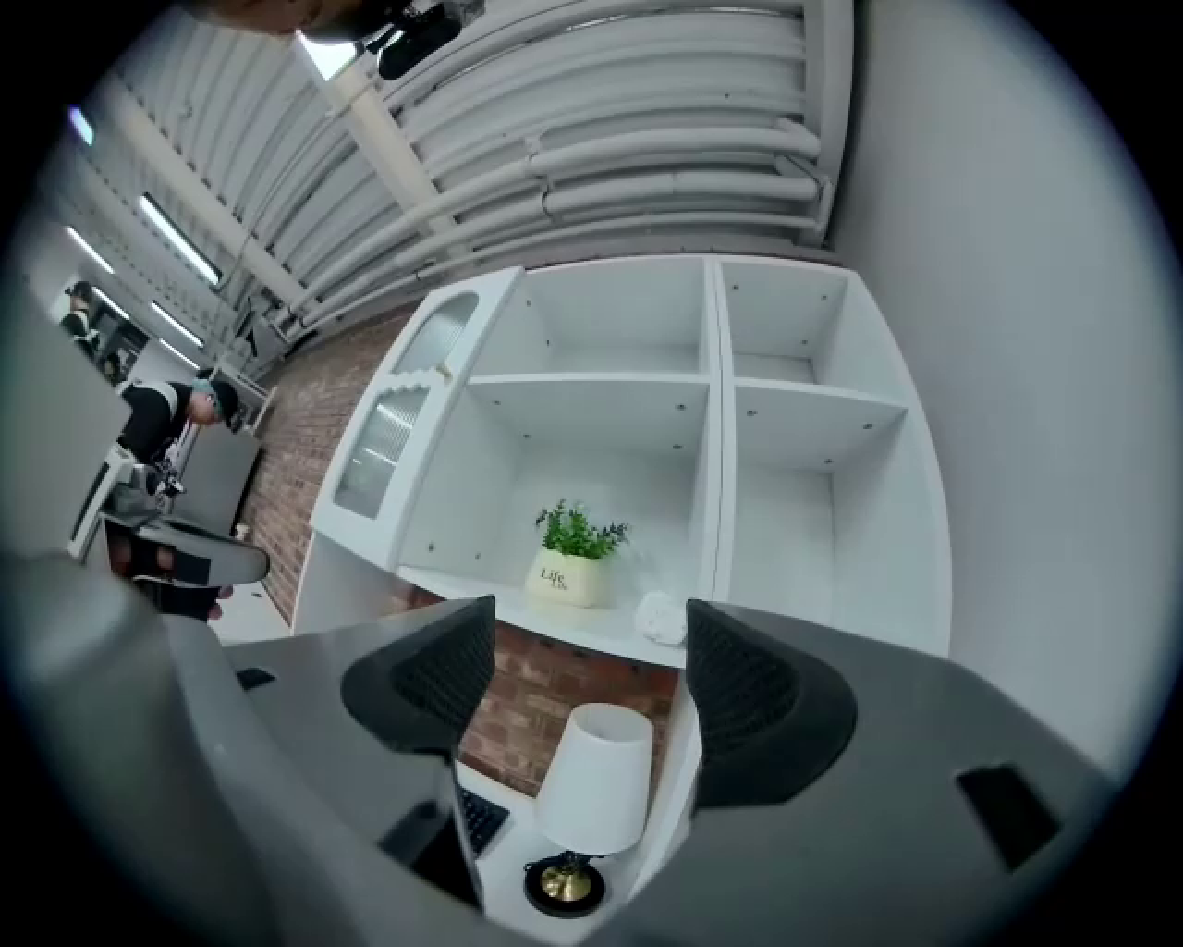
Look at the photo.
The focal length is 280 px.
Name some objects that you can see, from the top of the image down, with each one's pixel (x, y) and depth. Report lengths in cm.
1. white cabinet: [760, 431], 39.6 cm
2. potted green plant: [568, 568], 42.6 cm
3. white round object: [658, 616], 26.6 cm

